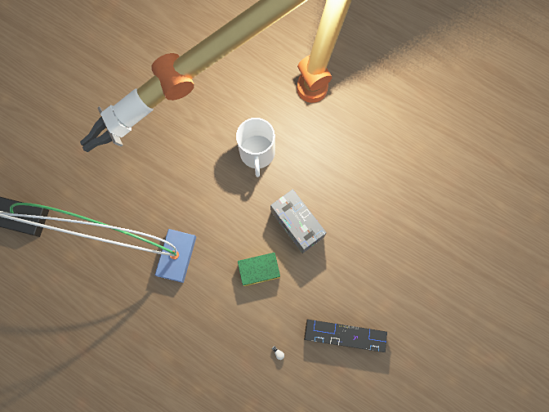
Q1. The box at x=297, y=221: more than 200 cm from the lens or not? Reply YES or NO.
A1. NO.

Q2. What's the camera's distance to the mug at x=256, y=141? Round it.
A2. 129 cm, roughly.

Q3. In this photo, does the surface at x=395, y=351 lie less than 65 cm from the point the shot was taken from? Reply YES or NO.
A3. NO.

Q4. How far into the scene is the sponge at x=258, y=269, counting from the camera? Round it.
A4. Depth: 119 cm.

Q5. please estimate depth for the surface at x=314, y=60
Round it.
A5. Estimated at 115 cm.

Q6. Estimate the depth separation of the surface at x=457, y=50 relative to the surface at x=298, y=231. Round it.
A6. 18 cm farther.

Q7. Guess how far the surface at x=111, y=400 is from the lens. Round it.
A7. Depth: 116 cm.

